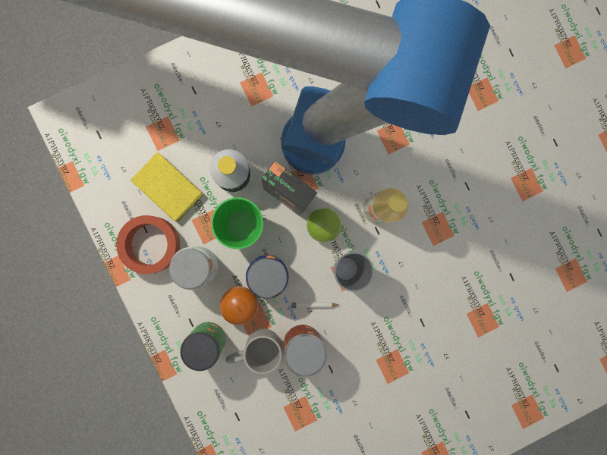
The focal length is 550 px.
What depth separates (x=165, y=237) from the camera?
1043 millimetres

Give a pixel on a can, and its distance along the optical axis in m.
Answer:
[202, 346], 0.921 m

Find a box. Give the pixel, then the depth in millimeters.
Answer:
(287,188), 877 millimeters

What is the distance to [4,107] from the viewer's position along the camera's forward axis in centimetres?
178.1

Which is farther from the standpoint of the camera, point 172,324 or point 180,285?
point 172,324

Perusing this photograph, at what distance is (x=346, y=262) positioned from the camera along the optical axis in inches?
41.56

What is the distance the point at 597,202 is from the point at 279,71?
0.68m

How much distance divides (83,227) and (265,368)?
1.06 meters

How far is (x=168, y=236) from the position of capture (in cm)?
99.6

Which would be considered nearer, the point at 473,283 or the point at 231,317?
the point at 231,317

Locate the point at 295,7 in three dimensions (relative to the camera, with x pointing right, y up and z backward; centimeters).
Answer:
(-0.7, 20.3, -50.7)

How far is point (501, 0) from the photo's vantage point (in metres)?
1.09

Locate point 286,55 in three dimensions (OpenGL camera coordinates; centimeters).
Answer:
(-1.6, 16.4, -52.5)

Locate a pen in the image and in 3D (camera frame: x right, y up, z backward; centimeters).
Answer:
(313, 305), at (1.9, -14.8, -104.4)

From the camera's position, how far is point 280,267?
958 millimetres

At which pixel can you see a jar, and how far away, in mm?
[267,277], 956 mm

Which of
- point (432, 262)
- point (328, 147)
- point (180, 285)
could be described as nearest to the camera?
point (328, 147)

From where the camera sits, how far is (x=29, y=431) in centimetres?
175.9

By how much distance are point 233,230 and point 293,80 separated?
0.32m

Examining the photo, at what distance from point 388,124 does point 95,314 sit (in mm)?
1200

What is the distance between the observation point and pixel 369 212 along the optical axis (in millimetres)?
993
